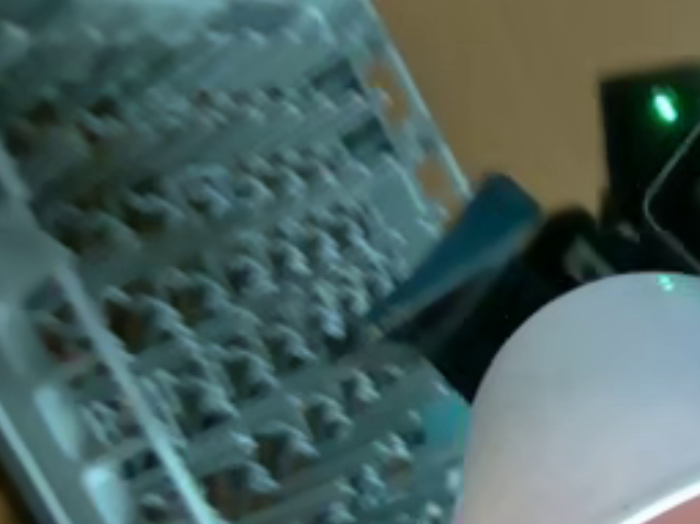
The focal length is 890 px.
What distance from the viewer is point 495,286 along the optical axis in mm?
260

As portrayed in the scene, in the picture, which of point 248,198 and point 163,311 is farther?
point 248,198

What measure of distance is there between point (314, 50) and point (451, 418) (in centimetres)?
32.0

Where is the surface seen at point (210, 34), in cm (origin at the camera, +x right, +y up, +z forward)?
(-9.6, 15.8, 64.8)

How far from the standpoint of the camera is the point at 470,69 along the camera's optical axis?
2.780 ft

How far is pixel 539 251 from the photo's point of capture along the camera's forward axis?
0.264 metres

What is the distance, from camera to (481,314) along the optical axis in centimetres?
26.6

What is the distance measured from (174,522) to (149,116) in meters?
0.302

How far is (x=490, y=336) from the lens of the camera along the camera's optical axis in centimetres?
27.4

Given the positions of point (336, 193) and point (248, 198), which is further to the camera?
point (336, 193)

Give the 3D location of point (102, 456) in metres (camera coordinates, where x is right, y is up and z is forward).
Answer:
(-0.105, -0.084, 0.385)

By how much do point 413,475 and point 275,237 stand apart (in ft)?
0.648

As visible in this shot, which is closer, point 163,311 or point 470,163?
point 163,311

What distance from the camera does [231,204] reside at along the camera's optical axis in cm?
62.6

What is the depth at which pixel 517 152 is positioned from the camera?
0.851 metres

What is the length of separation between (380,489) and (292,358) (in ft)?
0.361

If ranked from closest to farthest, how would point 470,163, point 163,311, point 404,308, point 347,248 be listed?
point 404,308, point 163,311, point 347,248, point 470,163

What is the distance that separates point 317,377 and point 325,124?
0.228 m

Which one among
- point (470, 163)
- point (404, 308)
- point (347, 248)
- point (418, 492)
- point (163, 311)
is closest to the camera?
point (404, 308)

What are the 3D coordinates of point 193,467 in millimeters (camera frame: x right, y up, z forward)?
(-87, -116, 502)

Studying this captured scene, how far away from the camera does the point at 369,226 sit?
0.756m

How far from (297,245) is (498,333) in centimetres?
40.6

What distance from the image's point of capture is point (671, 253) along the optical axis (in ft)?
0.783
